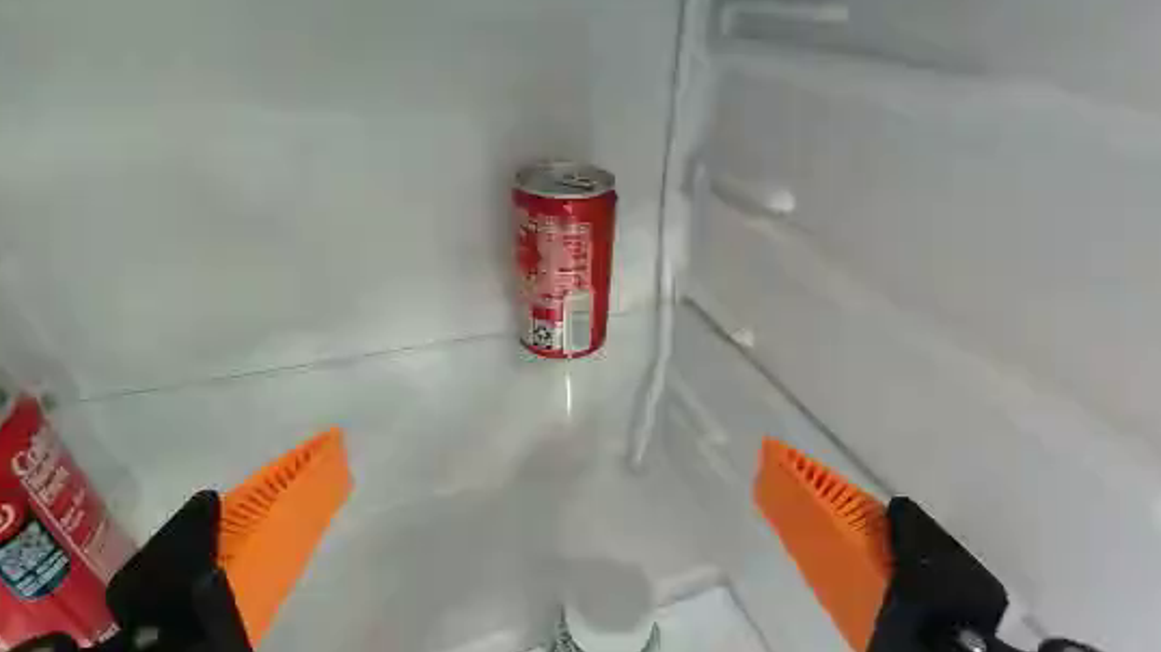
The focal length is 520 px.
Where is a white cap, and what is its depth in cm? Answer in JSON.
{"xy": [607, 603], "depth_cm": 22.5}
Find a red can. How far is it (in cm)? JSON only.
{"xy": [564, 201], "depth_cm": 25.9}
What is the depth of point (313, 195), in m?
0.276
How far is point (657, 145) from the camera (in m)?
0.324
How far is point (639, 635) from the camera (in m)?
0.217
